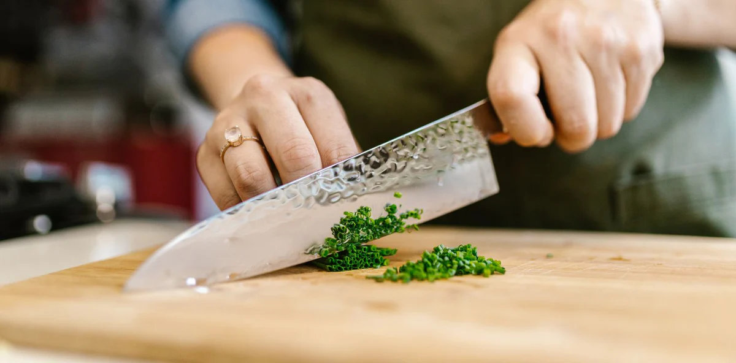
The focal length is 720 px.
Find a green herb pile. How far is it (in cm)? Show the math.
Pixel: (375, 257)
Opposite edges: (327, 238), (505, 268)
Size in the image = √((505 − 327)² + (268 − 238)²) = 181 px
Physical size ≈ 8.8 cm
Depth = focal length × physical size ÷ size in the image = 720 × 8.8 ÷ 181 = 35.0 cm
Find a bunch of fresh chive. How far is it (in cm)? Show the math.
Pixel: (443, 265)
Opposite edges: (368, 277), (499, 260)
Size in the image = √((499 − 368)² + (277 − 260)²) = 132 px
Physical size ≈ 6.1 cm
Depth = focal length × physical size ÷ size in the image = 720 × 6.1 ÷ 132 = 33.3 cm
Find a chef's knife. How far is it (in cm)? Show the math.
Pixel: (324, 197)
Opposite edges: (124, 288), (501, 129)
Size in the image = √((501 − 124)² + (288 − 129)²) = 409 px
Physical size ≈ 19.8 cm
Depth = focal length × physical size ÷ size in the image = 720 × 19.8 ÷ 409 = 34.9 cm
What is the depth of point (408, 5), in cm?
49.2
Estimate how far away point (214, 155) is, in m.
0.36
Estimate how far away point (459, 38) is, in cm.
48.7
